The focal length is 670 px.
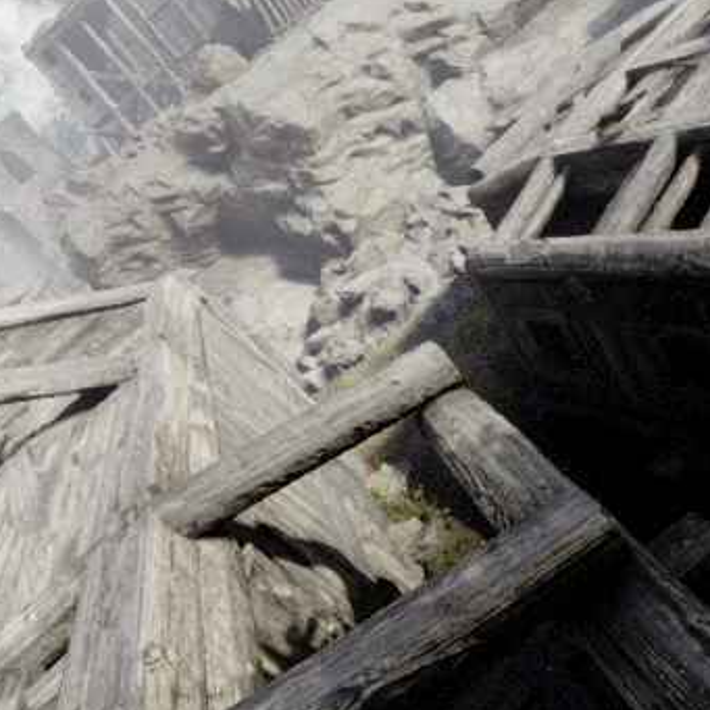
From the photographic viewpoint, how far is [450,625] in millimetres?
2857

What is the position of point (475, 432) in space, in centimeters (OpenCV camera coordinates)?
(85, 54, 450)

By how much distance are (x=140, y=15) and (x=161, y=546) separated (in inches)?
1891

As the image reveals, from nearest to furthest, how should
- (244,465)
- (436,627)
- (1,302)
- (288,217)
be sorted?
(436,627) → (244,465) → (288,217) → (1,302)

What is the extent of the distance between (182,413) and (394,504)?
17.9 ft

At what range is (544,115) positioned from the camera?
12576mm

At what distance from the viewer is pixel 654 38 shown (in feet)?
35.6

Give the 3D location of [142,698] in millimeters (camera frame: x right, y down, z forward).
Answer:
(-1032, 1706, 3335)

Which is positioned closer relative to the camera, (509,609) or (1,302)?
(509,609)

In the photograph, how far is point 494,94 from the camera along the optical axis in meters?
18.8

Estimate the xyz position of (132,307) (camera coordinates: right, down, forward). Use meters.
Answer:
(-4.20, -0.88, 13.38)

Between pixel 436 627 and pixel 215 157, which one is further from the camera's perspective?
pixel 215 157

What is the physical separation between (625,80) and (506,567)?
10.1m

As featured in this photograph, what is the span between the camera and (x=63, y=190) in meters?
45.2

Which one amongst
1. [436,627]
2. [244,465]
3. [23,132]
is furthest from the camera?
[23,132]

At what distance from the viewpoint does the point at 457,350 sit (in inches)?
571

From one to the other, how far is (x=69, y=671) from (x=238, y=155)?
19.4 m

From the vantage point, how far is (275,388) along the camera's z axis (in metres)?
12.6

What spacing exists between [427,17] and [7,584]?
62.9 feet

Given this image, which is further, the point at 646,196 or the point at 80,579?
the point at 646,196

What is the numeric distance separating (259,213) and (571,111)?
41.0 ft

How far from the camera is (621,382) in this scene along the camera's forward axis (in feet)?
28.9

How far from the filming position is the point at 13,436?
44.6 ft
